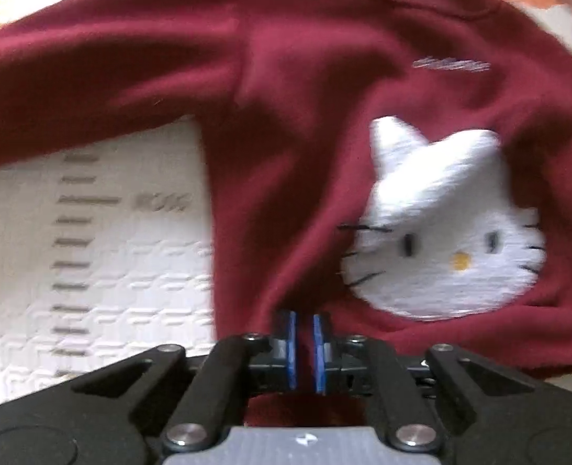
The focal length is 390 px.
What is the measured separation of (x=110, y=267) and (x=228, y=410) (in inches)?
5.35

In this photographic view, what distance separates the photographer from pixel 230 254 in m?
0.182

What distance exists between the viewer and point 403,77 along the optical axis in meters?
0.228

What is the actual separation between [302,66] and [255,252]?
101 millimetres

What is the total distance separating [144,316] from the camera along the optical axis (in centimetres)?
17.9

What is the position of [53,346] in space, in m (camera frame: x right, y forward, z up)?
(-0.117, 0.165, -0.057)

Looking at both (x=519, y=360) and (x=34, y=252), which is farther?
(x=519, y=360)

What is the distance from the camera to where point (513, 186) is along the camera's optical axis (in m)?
0.230

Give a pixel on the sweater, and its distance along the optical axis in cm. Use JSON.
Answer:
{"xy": [313, 106], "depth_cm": 19.4}

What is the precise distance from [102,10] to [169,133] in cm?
8.4

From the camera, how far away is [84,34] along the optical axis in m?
0.151

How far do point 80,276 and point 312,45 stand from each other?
6.86 inches

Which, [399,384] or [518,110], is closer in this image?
[399,384]

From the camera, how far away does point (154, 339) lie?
0.179 metres

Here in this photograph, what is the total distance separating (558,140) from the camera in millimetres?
236

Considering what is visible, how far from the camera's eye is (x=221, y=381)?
0.245 ft

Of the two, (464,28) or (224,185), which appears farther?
(464,28)

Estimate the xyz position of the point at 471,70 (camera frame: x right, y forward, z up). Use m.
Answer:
(0.128, 0.232, 0.111)
